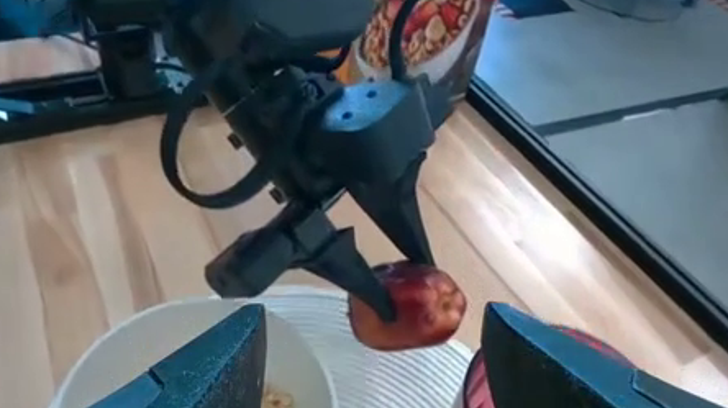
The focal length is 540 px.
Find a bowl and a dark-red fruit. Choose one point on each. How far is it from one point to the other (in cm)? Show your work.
Bowl: at (166, 325), depth ≈ 32.2 cm
Dark-red fruit: at (425, 292), depth ≈ 32.1 cm
Offset across the image ≈ 15.7 cm
Depth offset = 32.2 - 32.1 = 0.1 cm
Distance = √(offset across the image² + depth offset²) = √(15.7² + 0.1²) = 15.7 cm
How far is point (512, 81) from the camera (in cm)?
235.3
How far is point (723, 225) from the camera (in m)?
1.885
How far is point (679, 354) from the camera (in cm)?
43.6
